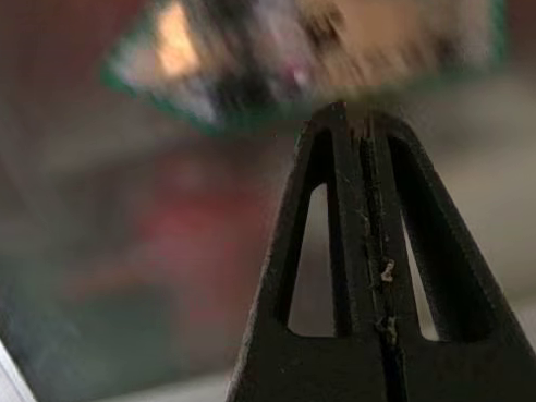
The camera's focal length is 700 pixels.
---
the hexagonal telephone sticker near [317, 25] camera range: 44.5cm
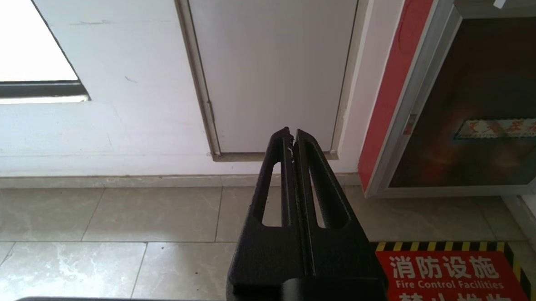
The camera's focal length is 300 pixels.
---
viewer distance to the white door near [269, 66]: 102.9cm
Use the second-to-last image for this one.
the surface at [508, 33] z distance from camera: 45.5cm
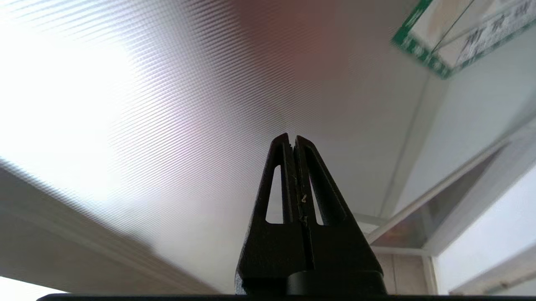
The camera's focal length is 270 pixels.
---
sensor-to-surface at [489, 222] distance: 73.0cm
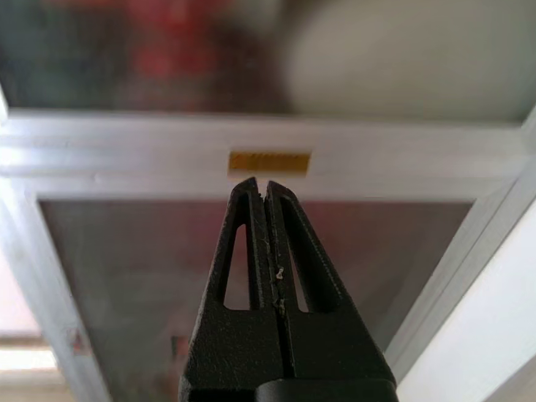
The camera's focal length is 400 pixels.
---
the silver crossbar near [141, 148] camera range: 43.5cm
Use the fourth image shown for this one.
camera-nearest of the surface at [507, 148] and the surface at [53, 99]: The surface at [53, 99]
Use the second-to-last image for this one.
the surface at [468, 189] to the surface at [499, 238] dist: 15.1cm
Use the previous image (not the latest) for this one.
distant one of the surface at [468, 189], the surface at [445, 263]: The surface at [445, 263]
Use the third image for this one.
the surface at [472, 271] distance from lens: 81.5cm
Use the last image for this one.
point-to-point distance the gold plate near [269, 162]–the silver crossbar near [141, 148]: 14.5cm
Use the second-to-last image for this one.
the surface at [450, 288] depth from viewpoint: 96.3cm
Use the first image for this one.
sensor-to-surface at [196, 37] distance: 44.4cm
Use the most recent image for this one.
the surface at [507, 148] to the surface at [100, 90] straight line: 45.2cm
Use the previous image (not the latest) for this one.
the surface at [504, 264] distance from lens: 67.7cm
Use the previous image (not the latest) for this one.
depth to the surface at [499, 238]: 68.9cm
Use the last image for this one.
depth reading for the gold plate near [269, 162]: 46.4cm
